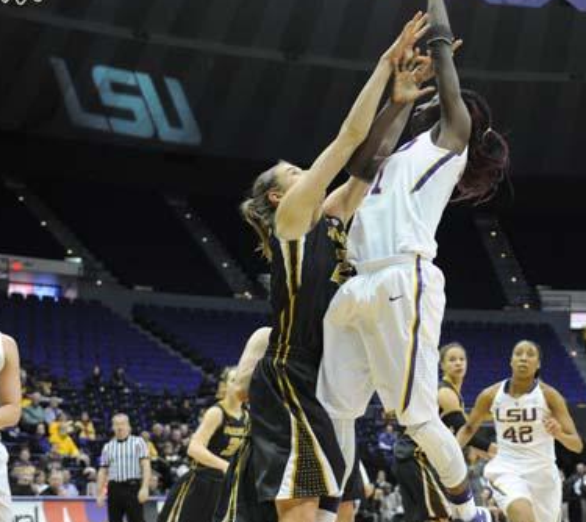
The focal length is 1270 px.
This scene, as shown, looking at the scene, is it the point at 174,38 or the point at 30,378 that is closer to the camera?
the point at 30,378

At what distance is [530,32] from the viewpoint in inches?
1156

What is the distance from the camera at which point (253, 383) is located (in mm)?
4950

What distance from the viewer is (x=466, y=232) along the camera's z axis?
37.0 metres

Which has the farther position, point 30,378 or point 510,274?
point 510,274

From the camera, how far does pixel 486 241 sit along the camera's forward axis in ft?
123

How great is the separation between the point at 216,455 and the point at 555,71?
2219 centimetres

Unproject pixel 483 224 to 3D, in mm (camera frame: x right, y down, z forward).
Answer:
(5541, -1067, 36876)

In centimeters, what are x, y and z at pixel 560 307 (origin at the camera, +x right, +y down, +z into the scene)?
(786, 135, 3716)

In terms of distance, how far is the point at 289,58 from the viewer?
28917mm

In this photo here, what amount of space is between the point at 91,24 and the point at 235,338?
9.22 meters

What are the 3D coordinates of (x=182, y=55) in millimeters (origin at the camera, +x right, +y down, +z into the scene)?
(-2432, -4510, 28217)

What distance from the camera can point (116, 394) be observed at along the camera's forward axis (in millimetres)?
24663

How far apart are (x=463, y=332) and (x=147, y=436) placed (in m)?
16.0

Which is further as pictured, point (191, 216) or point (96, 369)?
point (191, 216)

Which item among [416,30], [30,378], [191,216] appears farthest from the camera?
[191,216]

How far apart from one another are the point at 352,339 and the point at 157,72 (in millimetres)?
24205

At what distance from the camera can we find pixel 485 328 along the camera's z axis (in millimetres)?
35542

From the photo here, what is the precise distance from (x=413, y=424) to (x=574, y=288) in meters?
33.3

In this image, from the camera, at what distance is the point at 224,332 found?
3260cm

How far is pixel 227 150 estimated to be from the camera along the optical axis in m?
29.8

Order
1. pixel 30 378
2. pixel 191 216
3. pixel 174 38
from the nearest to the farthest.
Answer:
pixel 30 378, pixel 174 38, pixel 191 216

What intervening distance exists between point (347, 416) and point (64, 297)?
1100 inches
